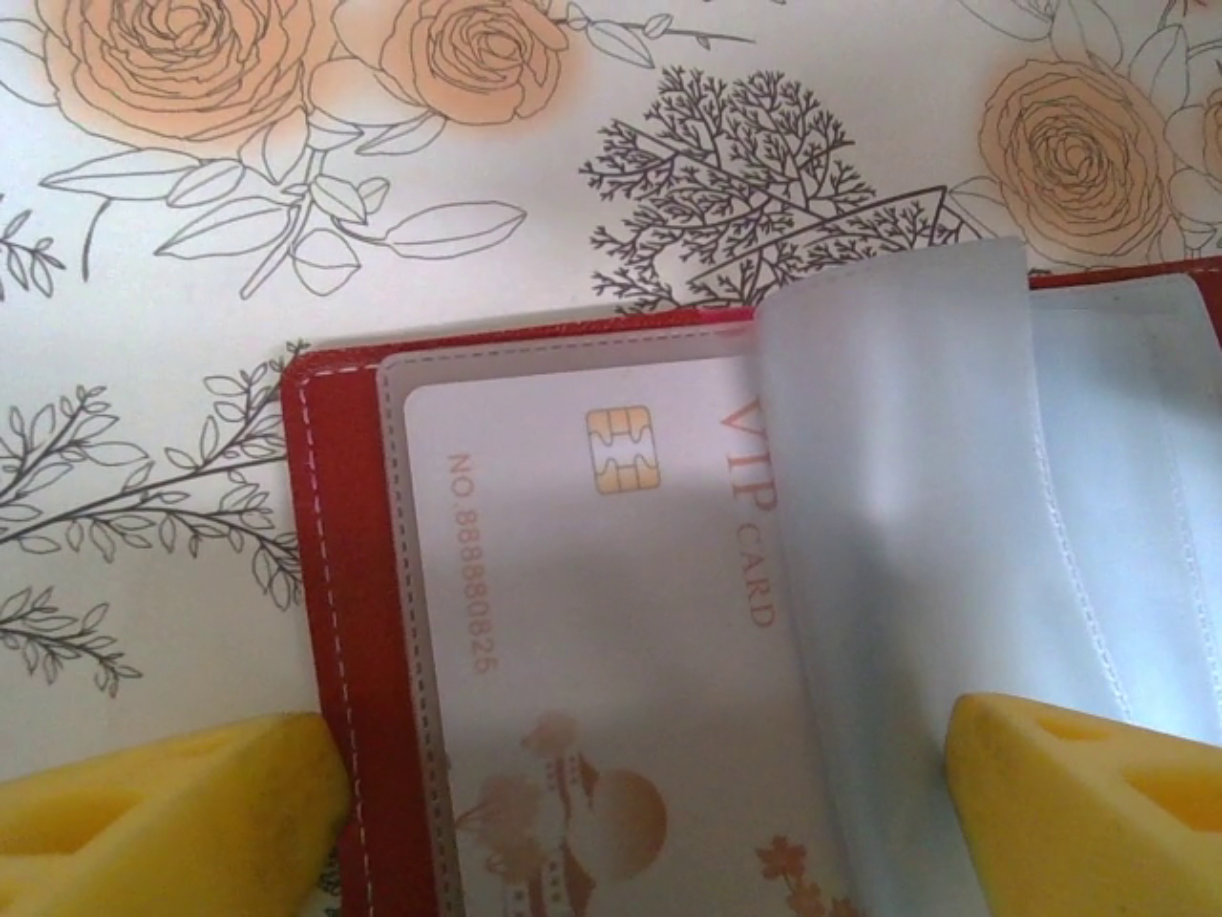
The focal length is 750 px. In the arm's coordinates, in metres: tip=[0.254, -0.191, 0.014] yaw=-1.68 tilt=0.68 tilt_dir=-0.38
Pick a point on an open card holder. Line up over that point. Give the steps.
Open card holder: at (354, 633)
Spot straight below the gripper: (626, 728)
Offset right in the image ≈ -0.036 m
Offset up in the image ≈ 0.013 m
Image right, in the arm's axes = (cos(yaw), sin(yaw)) = (cos(-1.68), sin(-1.68)) = (-0.109, -0.994)
Image up, in the arm's axes = (-sin(yaw), cos(yaw)) = (0.994, -0.109)
Move = offset right * image right + offset up * image up = -0.036 * (-0.109, -0.994) + 0.013 * (0.994, -0.109) = (0.017, 0.034) m
New position = tip + move = (0.254, -0.191) + (0.017, 0.034) = (0.271, -0.157) m
Length of the move = sqrt(0.017^2 + 0.034^2) = 0.038 m
Lined up to begin with (within 0.02 m)? 0.038 >= 0.02, so no
